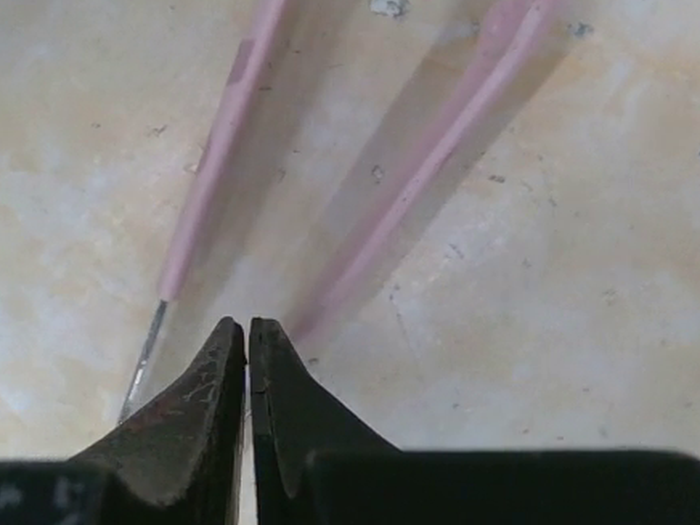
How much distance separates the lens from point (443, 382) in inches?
7.23

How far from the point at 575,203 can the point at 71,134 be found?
4.81 inches

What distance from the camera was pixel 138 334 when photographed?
0.173m

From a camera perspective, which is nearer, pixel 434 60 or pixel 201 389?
pixel 201 389

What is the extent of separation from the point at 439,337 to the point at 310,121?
0.208ft

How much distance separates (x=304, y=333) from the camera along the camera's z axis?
0.581 feet

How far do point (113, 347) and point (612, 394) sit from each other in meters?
0.129

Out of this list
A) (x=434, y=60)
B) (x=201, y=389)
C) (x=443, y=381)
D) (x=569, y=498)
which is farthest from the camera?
(x=443, y=381)

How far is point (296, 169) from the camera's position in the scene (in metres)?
0.166

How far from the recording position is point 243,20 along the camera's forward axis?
0.155 meters

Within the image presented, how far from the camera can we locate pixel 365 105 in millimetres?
163

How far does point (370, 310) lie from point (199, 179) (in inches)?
2.10

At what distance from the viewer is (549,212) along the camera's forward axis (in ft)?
0.570

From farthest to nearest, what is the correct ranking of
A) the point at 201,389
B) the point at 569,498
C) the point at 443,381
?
the point at 443,381
the point at 201,389
the point at 569,498

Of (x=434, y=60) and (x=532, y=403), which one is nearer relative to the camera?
(x=434, y=60)

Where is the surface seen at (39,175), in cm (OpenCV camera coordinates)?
(-7.6, -2.1, 16.1)

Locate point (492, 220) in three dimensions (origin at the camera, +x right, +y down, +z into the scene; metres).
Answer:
(0.034, -0.010, 0.173)

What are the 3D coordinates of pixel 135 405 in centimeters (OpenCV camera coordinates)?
(-5.7, 3.8, 17.9)

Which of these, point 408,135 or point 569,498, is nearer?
point 569,498

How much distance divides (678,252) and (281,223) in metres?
0.097

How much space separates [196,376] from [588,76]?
116 millimetres

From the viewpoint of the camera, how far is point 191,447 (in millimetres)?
79

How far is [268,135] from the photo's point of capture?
16.3 cm
